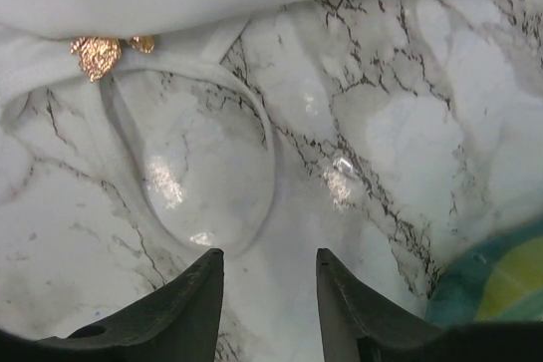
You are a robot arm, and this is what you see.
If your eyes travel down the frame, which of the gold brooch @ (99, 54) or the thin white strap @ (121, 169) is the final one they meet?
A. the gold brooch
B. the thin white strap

B

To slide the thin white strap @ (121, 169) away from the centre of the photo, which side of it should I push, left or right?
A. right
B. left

A

